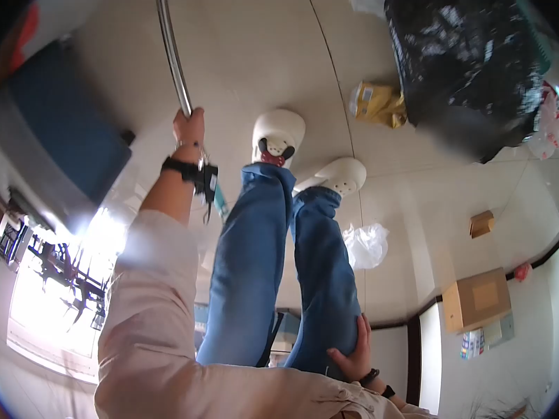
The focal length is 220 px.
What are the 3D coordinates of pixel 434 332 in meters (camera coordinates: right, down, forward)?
(1.343, 1.048, 1.261)

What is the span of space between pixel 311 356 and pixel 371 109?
1.744ft

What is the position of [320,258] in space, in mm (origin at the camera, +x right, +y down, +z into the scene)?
(90, 107, 457)

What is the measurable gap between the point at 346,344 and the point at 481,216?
2.655ft

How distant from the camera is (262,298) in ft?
1.07

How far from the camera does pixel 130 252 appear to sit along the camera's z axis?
18.5 cm

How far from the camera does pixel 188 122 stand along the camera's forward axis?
1.085ft

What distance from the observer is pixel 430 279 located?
1563mm

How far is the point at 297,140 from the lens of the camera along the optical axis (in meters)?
0.48

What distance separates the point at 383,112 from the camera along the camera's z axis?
0.40 metres

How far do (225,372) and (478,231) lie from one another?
1024mm

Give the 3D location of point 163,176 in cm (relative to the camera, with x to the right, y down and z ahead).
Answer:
(-17.2, -5.0, 28.2)

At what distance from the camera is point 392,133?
0.44 m

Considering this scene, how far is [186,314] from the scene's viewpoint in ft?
0.60

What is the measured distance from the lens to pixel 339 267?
0.43m

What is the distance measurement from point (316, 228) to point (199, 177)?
29.5cm
